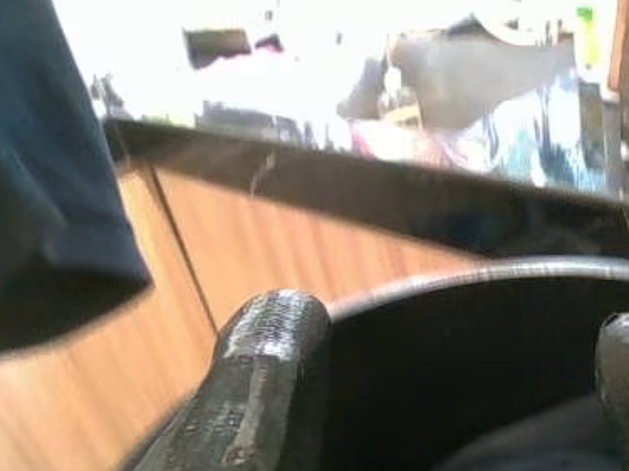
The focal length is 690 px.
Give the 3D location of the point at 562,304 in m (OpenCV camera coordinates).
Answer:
(0.122, 0.034, 0.319)

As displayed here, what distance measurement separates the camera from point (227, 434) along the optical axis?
6.5cm

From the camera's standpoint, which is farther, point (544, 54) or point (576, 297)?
point (544, 54)

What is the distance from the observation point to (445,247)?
2.515 feet

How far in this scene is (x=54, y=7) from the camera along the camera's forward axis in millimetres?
321

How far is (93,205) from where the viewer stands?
31.9cm

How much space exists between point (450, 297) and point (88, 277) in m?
0.17

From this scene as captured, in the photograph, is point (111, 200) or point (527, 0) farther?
point (527, 0)

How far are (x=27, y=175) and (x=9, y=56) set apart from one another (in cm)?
5.3

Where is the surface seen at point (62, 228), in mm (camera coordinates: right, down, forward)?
(-103, -2, 297)

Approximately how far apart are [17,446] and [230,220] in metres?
0.59

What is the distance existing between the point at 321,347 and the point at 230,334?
12mm

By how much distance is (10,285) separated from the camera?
0.28m

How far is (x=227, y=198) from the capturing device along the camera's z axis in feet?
3.63

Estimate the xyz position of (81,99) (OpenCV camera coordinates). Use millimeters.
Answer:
(-106, -62, 331)

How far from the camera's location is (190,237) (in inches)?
50.73

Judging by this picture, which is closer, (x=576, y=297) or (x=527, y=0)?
(x=576, y=297)

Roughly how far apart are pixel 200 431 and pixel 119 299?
0.966 ft

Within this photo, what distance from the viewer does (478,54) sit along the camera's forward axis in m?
1.03

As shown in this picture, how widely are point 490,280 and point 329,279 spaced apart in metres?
0.64

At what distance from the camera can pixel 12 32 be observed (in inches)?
11.80
